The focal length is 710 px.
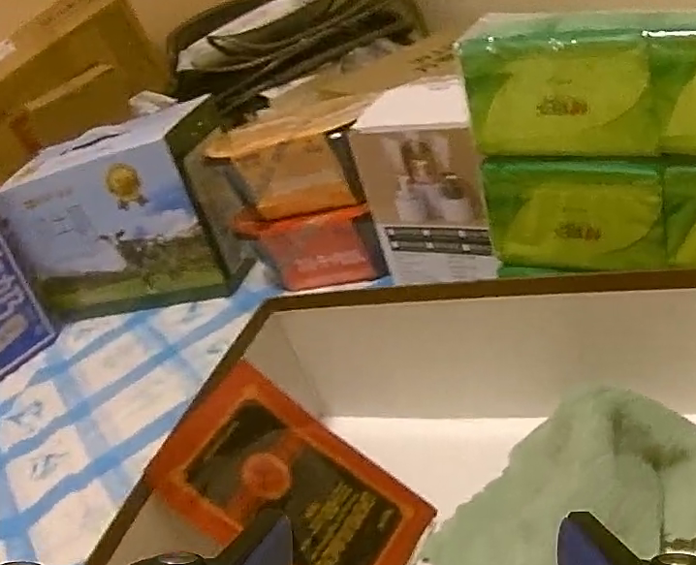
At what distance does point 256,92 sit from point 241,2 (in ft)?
1.651

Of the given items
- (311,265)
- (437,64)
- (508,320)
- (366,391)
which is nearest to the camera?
(508,320)

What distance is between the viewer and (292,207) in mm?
715

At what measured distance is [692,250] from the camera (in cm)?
42.6

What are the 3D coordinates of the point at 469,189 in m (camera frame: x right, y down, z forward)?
(0.092, -0.072, 0.548)

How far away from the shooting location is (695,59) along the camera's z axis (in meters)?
0.371

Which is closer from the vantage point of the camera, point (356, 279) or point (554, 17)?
point (554, 17)

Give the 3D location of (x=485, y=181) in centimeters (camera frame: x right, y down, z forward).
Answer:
(9.5, -7.2, 50.0)

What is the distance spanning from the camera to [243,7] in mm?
1628

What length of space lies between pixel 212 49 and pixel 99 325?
2.293 ft

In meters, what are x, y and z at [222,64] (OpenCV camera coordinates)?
(-0.239, -0.409, 1.305)

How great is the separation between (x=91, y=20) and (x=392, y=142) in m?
1.025

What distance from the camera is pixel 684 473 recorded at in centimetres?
36.1

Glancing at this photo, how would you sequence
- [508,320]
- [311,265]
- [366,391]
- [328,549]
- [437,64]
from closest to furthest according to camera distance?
[328,549] < [508,320] < [366,391] < [311,265] < [437,64]

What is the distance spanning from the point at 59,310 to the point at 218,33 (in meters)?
0.726

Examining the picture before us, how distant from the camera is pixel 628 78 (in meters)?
0.403

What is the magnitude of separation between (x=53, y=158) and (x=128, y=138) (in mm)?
136

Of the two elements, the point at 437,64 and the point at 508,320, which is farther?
the point at 437,64

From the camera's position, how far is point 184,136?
753 millimetres

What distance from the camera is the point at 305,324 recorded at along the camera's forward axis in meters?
0.514

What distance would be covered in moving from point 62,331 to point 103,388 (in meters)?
0.190

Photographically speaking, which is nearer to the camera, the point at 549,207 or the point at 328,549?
the point at 328,549

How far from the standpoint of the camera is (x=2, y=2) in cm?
138.7
